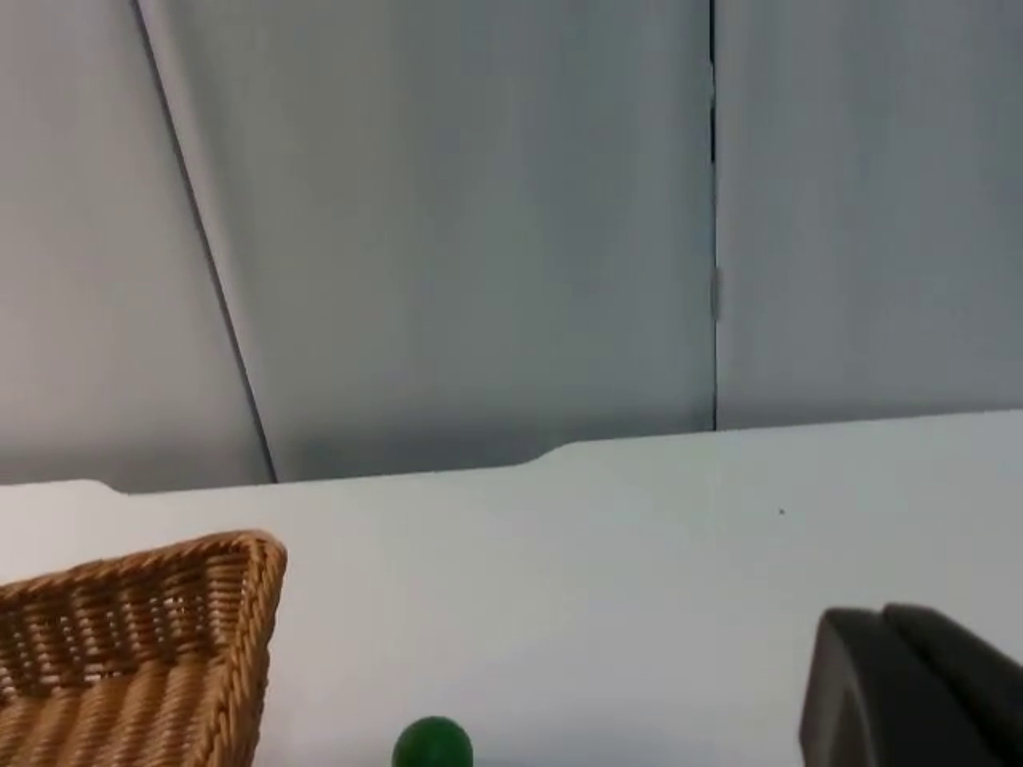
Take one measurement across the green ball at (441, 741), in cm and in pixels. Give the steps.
Real size ≈ 4.0 cm
Edges: (397, 741), (470, 741)
Size in pixels = 470 − 397 = 73 px
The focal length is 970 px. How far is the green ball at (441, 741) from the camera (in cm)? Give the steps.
Distance from the camera = focal length × real size ÷ size in pixels = 970 × 4.0 ÷ 73 = 53.2 cm
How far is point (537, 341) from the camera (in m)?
0.84
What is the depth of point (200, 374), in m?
0.87
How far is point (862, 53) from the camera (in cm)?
70.8
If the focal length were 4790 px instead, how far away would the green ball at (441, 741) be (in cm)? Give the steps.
Distance from the camera = focal length × real size ÷ size in pixels = 4790 × 4.0 ÷ 73 = 262.5 cm
